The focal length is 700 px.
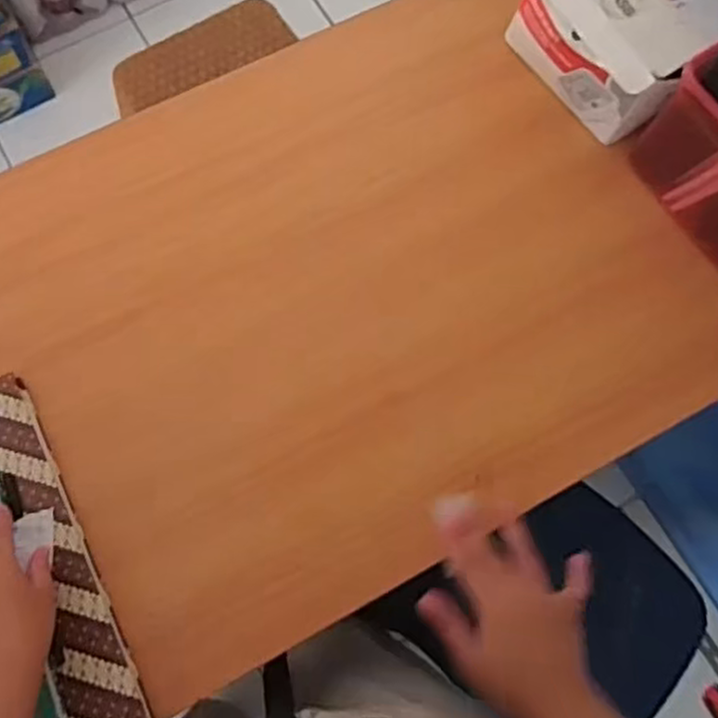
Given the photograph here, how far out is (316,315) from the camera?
0.639 m

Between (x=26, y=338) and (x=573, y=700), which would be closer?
(x=573, y=700)

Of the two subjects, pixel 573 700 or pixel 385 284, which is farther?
pixel 385 284

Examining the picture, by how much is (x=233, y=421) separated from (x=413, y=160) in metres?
0.298

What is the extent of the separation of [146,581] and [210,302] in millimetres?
241

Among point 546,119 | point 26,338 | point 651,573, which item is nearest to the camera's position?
point 26,338

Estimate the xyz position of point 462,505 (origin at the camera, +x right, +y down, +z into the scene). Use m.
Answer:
(0.081, 0.116, 0.612)

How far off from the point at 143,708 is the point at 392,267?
407 millimetres

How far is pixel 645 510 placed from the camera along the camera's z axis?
1.404 meters

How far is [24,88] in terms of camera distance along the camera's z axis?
135.3 cm

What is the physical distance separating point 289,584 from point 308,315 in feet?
0.745

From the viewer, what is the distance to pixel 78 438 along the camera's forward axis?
598 millimetres

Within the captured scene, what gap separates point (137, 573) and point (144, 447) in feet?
0.334

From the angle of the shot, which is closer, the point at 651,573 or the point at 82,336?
the point at 82,336

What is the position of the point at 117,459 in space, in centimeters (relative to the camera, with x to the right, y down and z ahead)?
(-21.1, 8.4, 60.1)

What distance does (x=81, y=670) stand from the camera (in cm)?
54.5

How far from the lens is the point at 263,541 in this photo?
609 millimetres

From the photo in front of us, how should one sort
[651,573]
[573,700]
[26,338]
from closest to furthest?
[573,700]
[26,338]
[651,573]

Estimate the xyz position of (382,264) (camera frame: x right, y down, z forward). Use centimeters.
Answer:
(1.8, -9.0, 64.4)

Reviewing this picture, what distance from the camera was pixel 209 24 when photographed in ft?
3.284

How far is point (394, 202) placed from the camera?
0.655 metres

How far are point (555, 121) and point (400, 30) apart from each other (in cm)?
19.7

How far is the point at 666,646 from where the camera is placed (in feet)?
3.007
